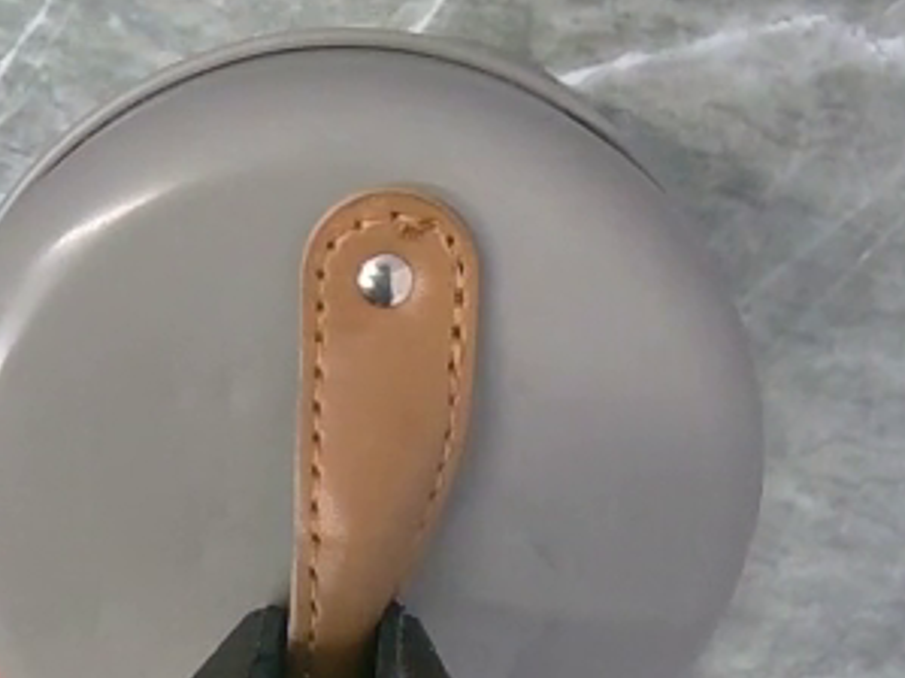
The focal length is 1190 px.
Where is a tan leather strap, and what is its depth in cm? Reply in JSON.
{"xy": [388, 367], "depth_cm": 13.2}
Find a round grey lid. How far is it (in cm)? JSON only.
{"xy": [113, 398], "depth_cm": 14.2}
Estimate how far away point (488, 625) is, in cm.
14.8
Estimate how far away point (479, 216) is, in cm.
13.0
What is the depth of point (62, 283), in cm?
13.8
